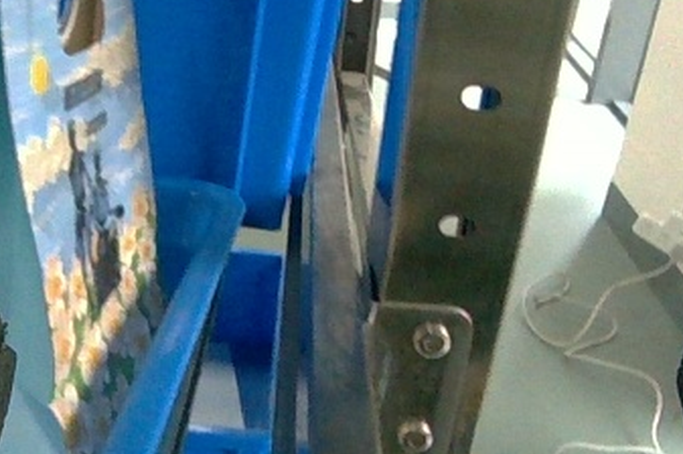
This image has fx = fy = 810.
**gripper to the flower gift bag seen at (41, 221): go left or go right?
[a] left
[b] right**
a

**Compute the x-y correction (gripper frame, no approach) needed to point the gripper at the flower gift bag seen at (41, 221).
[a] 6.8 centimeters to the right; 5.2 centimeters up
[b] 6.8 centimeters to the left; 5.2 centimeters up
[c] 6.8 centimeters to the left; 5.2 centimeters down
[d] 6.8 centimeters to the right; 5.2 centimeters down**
c

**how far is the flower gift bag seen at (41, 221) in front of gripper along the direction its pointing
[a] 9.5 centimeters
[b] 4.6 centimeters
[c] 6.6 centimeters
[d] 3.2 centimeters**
a

